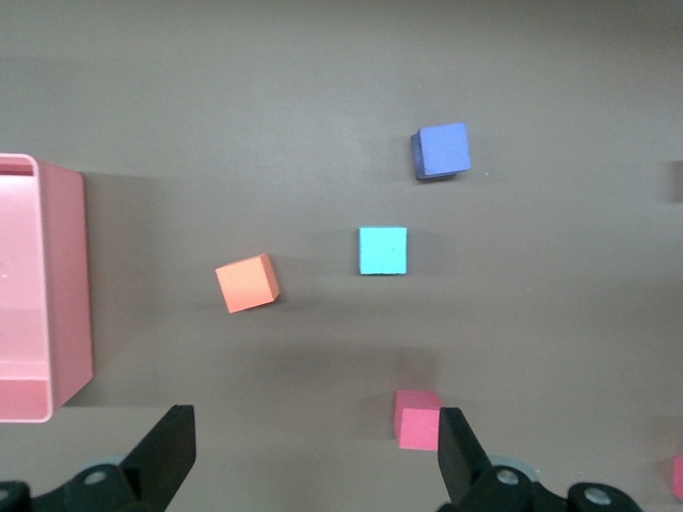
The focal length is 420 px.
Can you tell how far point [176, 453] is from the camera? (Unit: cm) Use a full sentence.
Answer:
Point [176, 453] has a depth from the camera of 13.6 centimetres.
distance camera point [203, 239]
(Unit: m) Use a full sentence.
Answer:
The camera is separated from point [203, 239] by 0.584 metres.
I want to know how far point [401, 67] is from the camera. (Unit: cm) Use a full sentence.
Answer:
From the viewpoint of this photo, point [401, 67] is 56.2 centimetres away.
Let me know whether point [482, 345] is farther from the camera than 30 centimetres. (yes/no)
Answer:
yes
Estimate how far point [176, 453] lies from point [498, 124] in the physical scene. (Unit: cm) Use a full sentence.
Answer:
The distance from point [498, 124] to point [176, 453] is 57.4 centimetres.
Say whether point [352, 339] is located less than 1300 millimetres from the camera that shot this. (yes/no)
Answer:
yes
